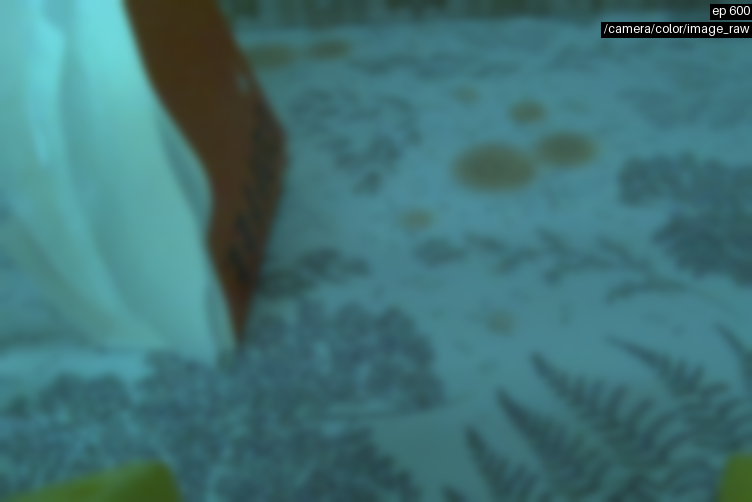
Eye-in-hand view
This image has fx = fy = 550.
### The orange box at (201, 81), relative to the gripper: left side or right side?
Left.

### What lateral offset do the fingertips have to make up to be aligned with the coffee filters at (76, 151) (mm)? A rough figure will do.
104 millimeters left.

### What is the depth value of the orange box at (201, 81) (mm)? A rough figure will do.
Around 186 millimeters.

